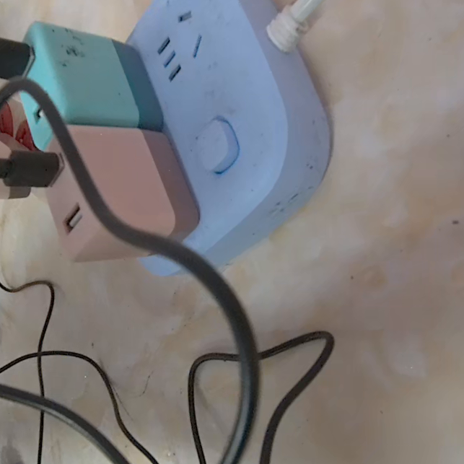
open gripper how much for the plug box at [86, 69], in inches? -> About 1.8 inches.
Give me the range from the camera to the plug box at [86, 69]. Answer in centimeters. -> About 17.9 centimeters.
